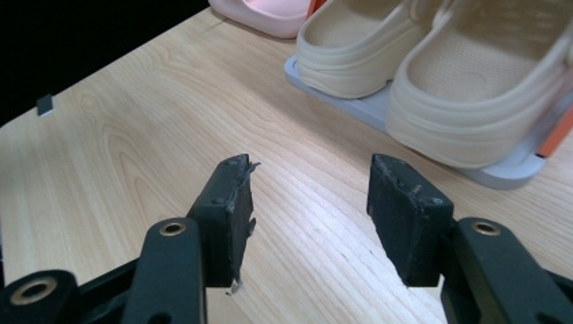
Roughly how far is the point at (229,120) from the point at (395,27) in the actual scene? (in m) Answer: Approx. 0.172 metres
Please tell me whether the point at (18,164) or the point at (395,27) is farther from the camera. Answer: The point at (18,164)
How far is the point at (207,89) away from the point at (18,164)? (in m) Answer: Approx. 0.234 metres
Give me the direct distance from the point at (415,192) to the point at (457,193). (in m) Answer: Approx. 0.150 metres
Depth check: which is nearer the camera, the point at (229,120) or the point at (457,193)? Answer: The point at (457,193)
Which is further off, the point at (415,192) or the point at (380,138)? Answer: The point at (380,138)
